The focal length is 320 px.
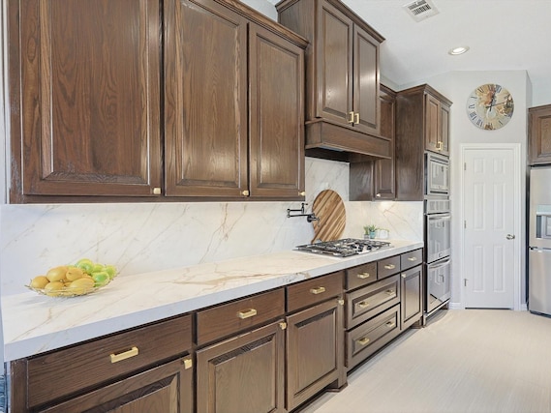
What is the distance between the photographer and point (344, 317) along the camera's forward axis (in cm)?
227

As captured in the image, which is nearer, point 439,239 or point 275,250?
point 275,250

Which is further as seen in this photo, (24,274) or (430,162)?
(430,162)

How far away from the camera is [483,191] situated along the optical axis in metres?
3.89

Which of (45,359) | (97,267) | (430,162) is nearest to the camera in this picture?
(45,359)

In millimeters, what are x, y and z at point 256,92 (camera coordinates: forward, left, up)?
(2000, 120, 719)

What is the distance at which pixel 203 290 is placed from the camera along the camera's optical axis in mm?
1510

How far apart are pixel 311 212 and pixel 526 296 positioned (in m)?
3.14

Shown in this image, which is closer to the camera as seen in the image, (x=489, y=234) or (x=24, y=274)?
(x=24, y=274)

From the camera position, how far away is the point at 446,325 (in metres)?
3.41

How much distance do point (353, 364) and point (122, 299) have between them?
178cm

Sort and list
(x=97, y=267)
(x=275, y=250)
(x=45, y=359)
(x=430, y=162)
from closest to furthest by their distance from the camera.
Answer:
1. (x=45, y=359)
2. (x=97, y=267)
3. (x=275, y=250)
4. (x=430, y=162)

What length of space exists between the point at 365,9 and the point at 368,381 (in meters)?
2.93

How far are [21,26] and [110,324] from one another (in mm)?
1166

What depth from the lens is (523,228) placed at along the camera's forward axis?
383 centimetres

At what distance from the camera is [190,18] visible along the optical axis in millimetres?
1685

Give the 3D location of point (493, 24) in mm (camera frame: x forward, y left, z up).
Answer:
(2804, -1961, 1636)

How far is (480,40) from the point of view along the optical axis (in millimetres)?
3083

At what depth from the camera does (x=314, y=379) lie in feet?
6.65

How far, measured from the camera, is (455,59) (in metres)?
3.55

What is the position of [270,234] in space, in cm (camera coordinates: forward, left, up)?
(259, 4, -23)

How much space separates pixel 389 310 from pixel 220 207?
1.78 m

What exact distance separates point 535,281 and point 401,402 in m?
2.77
